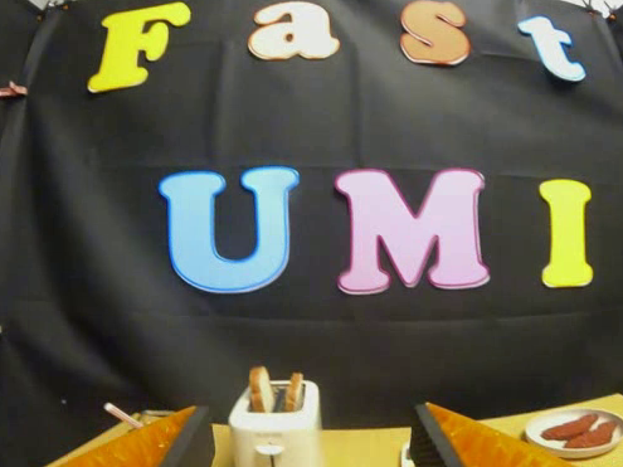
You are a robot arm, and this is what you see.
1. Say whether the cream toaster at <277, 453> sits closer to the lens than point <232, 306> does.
Yep
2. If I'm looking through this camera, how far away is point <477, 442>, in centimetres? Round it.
11cm
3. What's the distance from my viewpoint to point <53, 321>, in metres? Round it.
0.80m
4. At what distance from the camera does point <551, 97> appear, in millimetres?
926mm
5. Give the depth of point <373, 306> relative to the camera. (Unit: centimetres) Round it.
83cm
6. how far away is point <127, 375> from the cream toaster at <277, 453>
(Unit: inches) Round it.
20in
